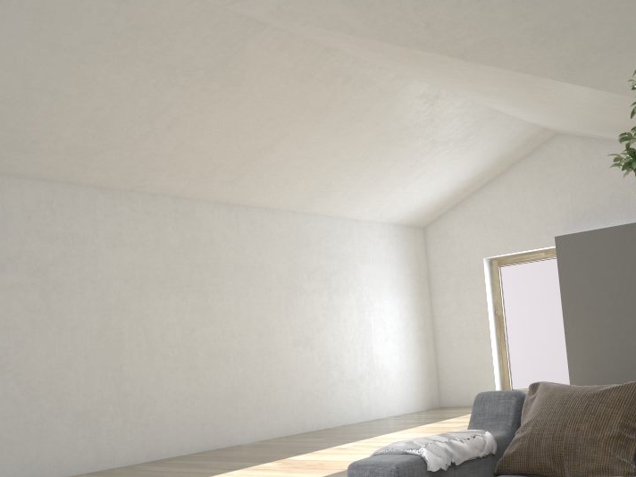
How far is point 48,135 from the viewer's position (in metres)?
7.06

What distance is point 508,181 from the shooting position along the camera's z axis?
11.3 meters

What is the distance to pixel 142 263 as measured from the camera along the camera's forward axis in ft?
27.2

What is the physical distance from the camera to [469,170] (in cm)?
1092

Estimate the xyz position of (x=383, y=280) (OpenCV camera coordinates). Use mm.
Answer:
(940, 610, 11289)

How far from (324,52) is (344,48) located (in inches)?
9.1

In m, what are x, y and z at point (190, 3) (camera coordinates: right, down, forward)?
(-0.97, -1.79, 6.26)

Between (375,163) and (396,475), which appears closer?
(396,475)

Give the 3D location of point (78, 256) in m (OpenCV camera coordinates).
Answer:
(-2.30, 0.18, 7.74)

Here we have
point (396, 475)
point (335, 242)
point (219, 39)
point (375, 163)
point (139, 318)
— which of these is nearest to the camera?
point (396, 475)

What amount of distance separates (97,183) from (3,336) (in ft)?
5.86

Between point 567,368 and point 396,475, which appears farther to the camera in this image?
point 567,368

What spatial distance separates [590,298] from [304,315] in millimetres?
3704

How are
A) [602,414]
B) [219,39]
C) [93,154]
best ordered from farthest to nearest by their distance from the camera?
1. [93,154]
2. [219,39]
3. [602,414]

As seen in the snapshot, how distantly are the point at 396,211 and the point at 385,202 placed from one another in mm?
465

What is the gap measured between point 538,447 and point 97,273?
6.01m

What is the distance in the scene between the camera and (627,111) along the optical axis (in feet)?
24.1

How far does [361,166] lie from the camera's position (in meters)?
9.68

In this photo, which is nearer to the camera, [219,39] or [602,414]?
[602,414]

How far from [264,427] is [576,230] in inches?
194

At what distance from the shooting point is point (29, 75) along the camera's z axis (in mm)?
6335

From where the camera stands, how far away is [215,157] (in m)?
8.34

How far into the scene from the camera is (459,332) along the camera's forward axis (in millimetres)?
11719
